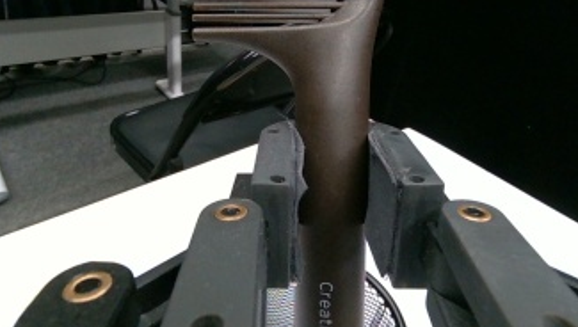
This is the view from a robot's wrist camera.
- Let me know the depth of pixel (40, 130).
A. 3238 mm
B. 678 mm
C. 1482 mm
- C. 1482 mm
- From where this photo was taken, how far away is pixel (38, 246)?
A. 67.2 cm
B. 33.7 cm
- B. 33.7 cm
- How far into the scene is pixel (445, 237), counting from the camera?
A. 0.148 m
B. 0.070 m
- B. 0.070 m
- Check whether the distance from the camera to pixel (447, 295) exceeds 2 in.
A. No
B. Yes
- B. Yes
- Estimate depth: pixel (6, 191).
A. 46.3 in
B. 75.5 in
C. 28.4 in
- A. 46.3 in
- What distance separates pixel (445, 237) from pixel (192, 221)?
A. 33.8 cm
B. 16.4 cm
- A. 33.8 cm
